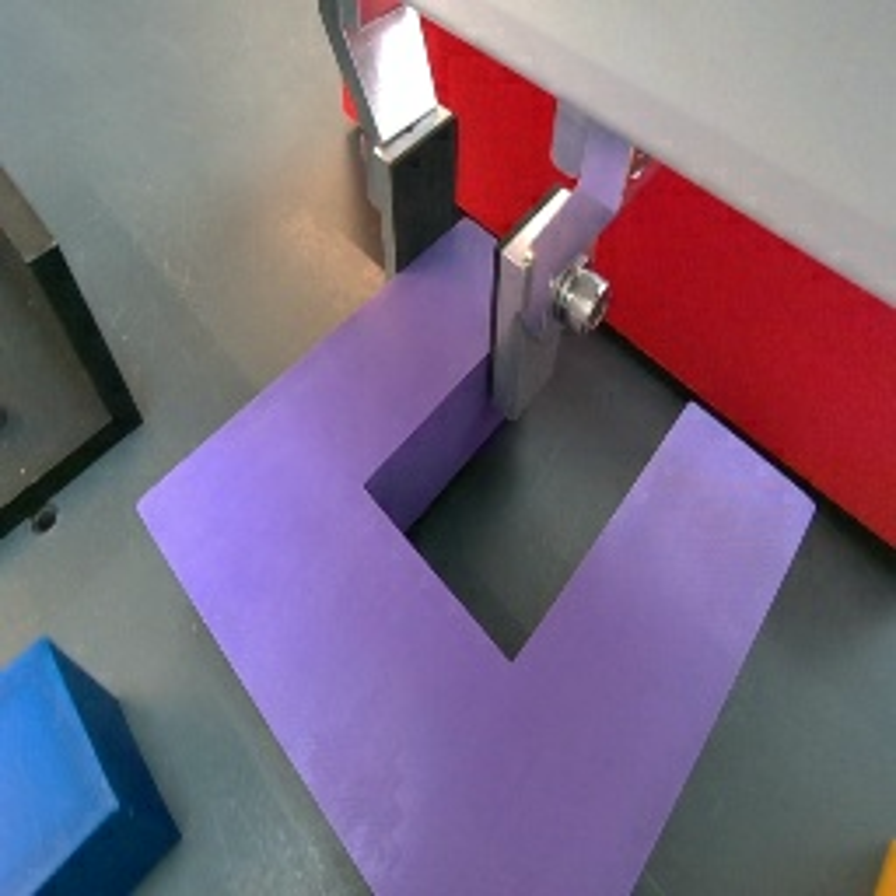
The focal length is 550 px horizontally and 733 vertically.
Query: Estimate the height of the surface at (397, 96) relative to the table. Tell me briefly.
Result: The surface at (397, 96) is 5.6cm above the table.
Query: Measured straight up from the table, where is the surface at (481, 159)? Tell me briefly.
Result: The surface at (481, 159) is 2.2cm above the table.
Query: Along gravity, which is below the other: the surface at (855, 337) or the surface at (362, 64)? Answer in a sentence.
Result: Of the surface at (855, 337) and the surface at (362, 64), the surface at (855, 337) is lower.
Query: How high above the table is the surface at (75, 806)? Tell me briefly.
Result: The surface at (75, 806) is 3.0cm above the table.
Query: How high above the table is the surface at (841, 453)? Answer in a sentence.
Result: Relative to the table, the height of the surface at (841, 453) is 1.8cm.
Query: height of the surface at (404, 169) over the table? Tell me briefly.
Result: The surface at (404, 169) is 4.6cm above the table.
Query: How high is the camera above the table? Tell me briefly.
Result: The camera is 12.9cm above the table.
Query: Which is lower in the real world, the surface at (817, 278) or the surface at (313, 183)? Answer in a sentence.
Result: Of the surface at (817, 278) and the surface at (313, 183), the surface at (313, 183) is lower.
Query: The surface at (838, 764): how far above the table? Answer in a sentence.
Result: Relative to the table, the height of the surface at (838, 764) is 0.0cm.
